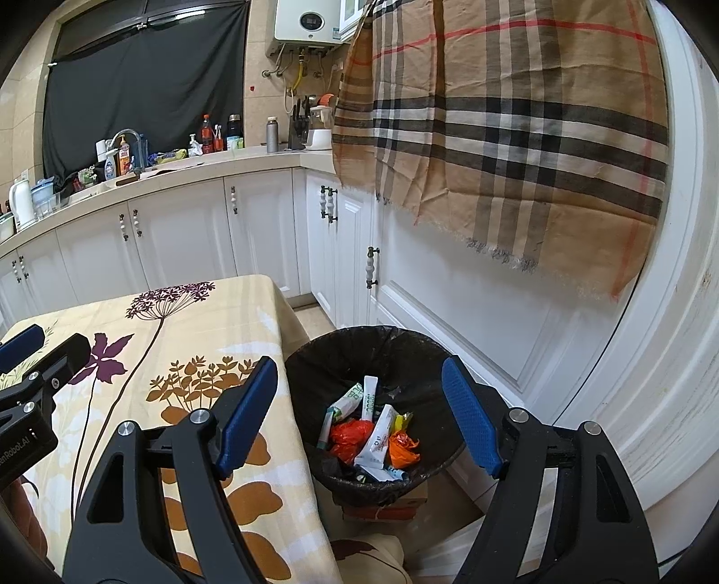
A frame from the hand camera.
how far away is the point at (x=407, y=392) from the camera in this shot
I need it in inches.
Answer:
16.6 in
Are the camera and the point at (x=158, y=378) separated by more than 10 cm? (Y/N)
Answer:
Y
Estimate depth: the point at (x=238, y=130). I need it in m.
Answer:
1.339 m
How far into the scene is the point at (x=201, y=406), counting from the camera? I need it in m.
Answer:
0.218 m
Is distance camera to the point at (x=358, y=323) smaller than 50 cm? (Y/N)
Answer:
N
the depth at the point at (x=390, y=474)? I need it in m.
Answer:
0.312 m
